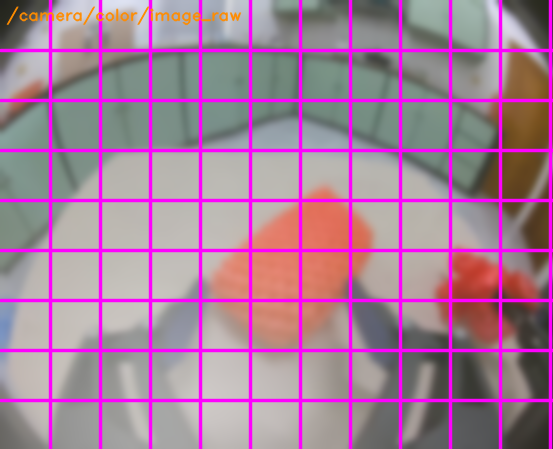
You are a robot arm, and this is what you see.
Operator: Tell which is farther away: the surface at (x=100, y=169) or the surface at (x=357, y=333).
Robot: The surface at (x=100, y=169).
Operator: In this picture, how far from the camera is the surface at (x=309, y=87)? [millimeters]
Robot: Approximately 1915 mm.
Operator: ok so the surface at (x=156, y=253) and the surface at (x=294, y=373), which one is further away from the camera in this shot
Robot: The surface at (x=156, y=253).
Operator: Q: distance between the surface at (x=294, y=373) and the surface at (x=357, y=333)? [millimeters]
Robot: Approximately 52 mm.
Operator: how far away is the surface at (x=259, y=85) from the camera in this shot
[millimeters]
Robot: Approximately 1591 mm.
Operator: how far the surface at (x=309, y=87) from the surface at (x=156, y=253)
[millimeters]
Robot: Approximately 2366 mm.
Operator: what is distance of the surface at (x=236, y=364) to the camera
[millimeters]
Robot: Approximately 110 mm.
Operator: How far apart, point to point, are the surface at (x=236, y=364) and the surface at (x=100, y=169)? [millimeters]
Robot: Approximately 382 mm.
